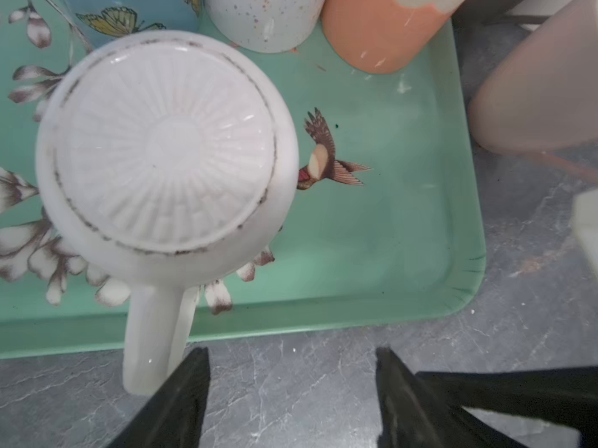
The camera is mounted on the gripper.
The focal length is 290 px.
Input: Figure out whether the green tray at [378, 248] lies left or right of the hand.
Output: right
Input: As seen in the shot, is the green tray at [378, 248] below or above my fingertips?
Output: above
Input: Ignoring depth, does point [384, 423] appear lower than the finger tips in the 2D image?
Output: yes
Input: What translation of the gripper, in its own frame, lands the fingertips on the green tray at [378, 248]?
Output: right: 62 mm; down: 35 mm; forward: 103 mm
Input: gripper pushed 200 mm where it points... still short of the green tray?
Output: no
